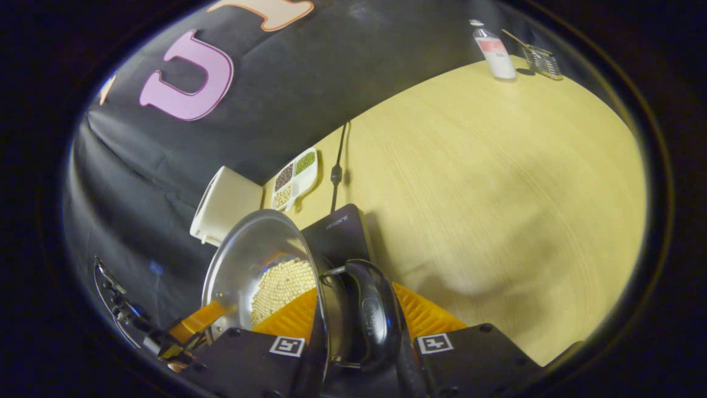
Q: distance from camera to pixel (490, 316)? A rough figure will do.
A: About 13 cm
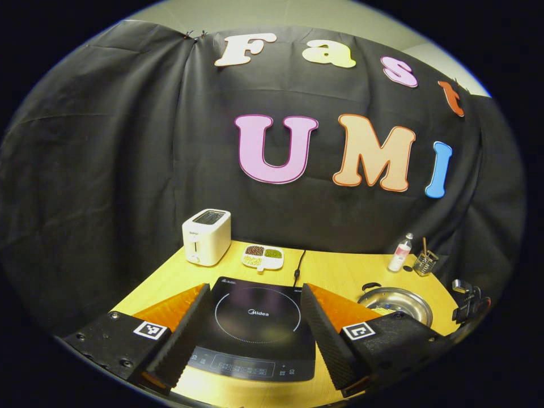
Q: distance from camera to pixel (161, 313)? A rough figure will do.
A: About 8 cm
